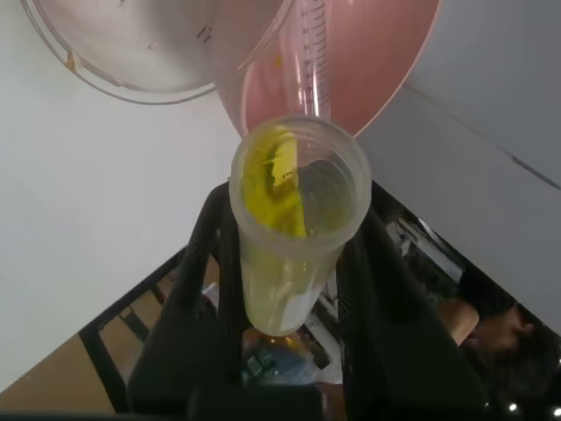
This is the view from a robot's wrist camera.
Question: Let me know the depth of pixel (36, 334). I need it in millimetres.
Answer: That's 320 mm.

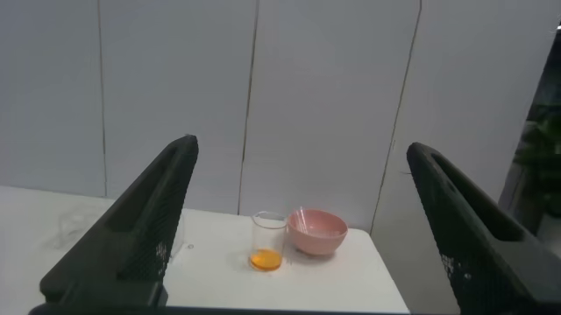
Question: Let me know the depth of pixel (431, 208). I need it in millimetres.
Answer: That's 102 mm.

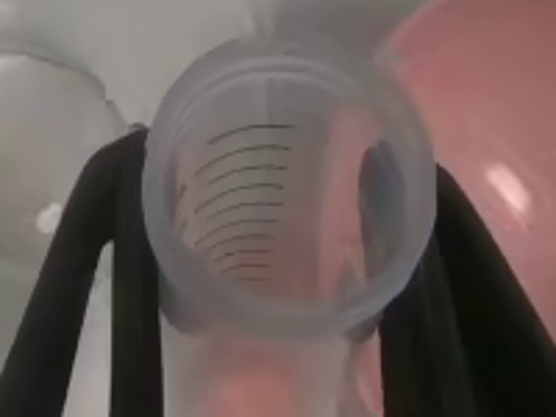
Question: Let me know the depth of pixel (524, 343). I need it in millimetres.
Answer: That's 92 mm.

